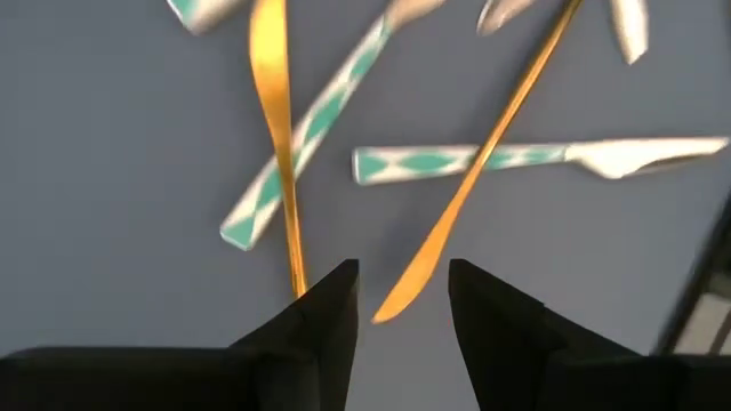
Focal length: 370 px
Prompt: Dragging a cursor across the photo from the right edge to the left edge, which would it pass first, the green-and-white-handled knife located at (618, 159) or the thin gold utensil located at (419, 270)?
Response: the green-and-white-handled knife

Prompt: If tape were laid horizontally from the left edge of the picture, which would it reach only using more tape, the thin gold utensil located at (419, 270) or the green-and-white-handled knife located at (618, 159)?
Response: the green-and-white-handled knife

